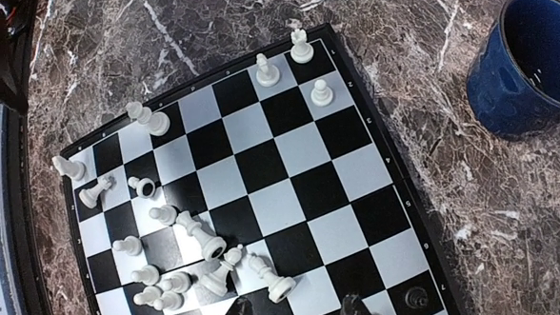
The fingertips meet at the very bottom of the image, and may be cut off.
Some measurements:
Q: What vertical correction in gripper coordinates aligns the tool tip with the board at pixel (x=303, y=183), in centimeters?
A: Shift 3 cm down.
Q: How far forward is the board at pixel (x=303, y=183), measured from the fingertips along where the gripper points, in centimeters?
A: 13 cm in the pointing direction.
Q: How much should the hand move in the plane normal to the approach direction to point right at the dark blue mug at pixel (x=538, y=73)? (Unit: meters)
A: You'd move 0.20 m right and 0.05 m up.
